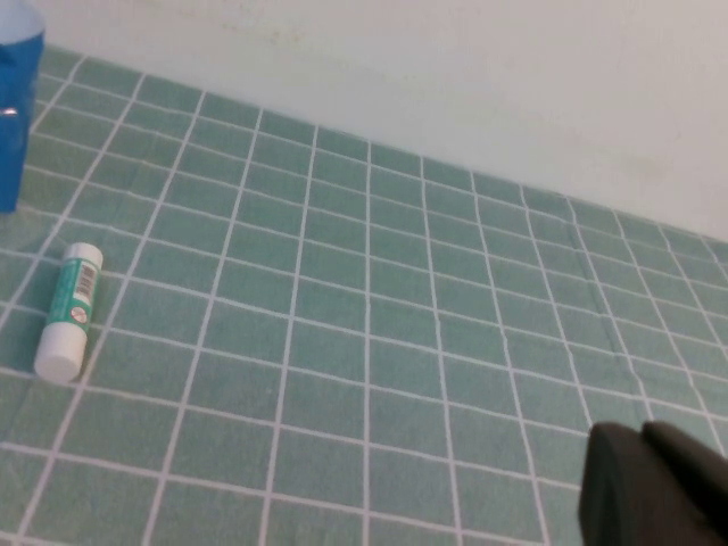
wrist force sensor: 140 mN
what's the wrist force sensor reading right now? the wrist force sensor reads 140 mN.
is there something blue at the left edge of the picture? yes, there is
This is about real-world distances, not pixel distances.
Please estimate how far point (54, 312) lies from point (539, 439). 11.2 inches
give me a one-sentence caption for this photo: a small white and green tube lies on a green surface marked with a pale grid, near a blue object at the edge.
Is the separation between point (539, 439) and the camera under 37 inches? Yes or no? yes
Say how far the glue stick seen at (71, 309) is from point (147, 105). 10.1 inches
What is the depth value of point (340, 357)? 16.3 inches
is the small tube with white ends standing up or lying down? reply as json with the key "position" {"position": "lying down"}
